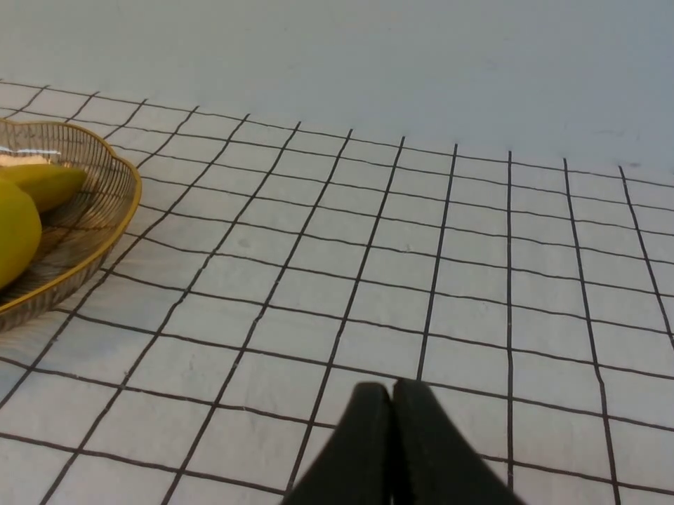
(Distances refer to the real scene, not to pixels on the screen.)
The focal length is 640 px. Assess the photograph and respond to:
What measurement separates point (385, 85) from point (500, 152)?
12.1cm

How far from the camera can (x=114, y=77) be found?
2.001ft

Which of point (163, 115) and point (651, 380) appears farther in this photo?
point (163, 115)

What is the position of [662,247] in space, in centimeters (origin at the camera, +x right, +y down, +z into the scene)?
(24.4, -0.4, 46.9)

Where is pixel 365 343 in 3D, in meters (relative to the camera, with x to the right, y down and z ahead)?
(0.017, 0.053, 0.369)

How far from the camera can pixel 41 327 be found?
36.6 centimetres

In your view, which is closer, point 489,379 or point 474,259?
point 489,379

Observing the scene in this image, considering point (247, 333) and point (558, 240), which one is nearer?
point (247, 333)

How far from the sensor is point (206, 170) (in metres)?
0.53

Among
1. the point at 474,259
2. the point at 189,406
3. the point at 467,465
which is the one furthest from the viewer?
the point at 474,259

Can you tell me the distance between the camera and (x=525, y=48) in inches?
20.34

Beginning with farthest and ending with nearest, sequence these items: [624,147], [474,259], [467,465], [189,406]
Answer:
[624,147] → [474,259] → [189,406] → [467,465]

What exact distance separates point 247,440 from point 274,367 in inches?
1.96

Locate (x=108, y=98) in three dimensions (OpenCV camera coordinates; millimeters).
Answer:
(-216, -146, 622)

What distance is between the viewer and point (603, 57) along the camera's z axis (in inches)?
20.03

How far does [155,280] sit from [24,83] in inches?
13.43

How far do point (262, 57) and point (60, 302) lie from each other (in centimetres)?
29.2

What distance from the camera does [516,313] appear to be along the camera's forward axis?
39.8 cm

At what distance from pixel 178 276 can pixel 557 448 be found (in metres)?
0.25

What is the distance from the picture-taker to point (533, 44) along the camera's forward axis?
0.51m

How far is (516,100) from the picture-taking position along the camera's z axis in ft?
1.79

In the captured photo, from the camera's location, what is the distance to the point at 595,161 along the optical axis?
56.7cm

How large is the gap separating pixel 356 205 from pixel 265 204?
69 mm
